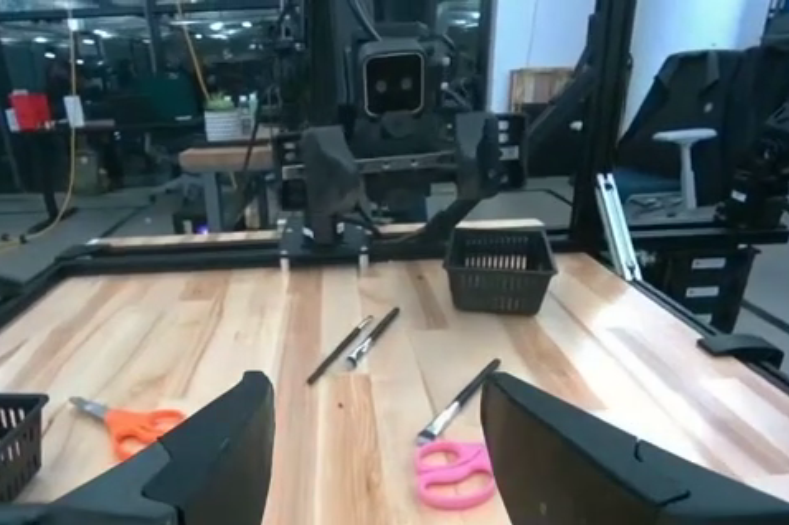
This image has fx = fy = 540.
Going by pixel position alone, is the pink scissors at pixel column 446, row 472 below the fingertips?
yes
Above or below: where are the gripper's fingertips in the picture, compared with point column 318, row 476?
above
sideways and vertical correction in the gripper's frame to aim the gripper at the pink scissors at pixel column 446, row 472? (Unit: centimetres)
right: 5.9 cm / down: 16.8 cm
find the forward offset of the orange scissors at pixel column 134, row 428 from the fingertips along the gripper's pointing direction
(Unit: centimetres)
24.7 cm
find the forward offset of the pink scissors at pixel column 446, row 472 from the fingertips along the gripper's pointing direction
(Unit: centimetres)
19.2 cm
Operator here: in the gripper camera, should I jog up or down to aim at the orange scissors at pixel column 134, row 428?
down
